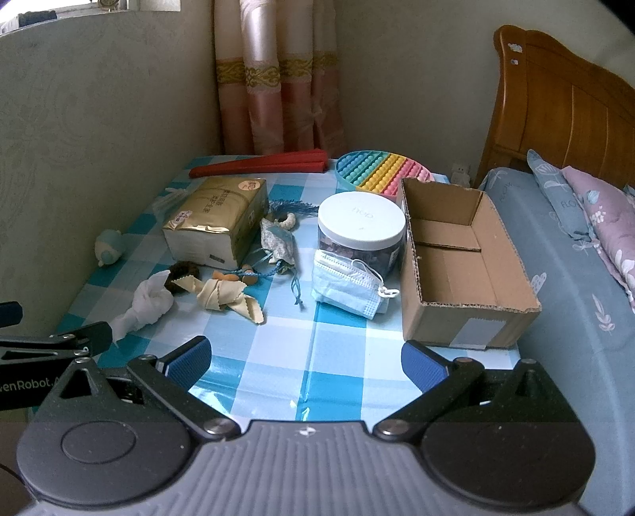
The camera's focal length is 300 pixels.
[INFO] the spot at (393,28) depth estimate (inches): 31
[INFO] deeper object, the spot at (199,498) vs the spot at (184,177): spot at (184,177)
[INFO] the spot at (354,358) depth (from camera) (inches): 10
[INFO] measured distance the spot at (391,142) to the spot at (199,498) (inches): 51
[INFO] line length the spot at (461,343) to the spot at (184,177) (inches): 22
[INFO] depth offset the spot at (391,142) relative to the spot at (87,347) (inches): 40
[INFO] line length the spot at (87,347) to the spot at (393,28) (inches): 49
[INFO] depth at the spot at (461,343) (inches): 10
